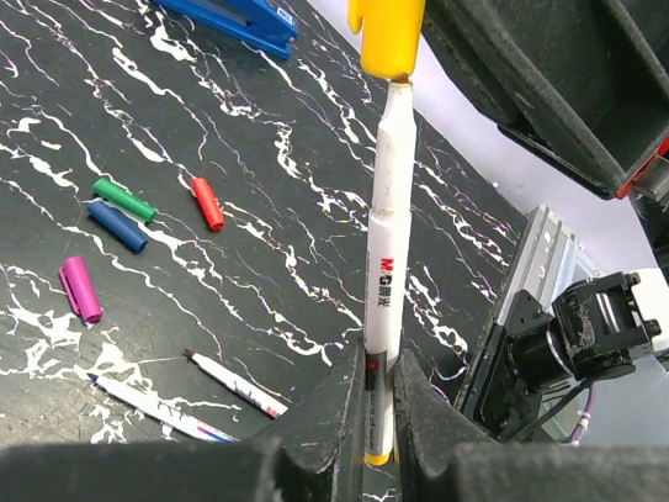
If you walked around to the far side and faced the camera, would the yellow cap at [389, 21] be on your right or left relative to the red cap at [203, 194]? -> left
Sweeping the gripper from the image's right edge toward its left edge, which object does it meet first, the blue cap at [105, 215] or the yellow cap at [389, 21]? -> the yellow cap
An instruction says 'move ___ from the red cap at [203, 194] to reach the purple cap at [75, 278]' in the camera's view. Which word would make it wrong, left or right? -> right
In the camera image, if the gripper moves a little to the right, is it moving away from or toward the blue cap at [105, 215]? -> away from
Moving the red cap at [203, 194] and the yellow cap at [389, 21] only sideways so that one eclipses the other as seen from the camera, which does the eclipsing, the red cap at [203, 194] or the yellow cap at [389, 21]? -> the yellow cap
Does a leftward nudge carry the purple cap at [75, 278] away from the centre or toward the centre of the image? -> away from the centre
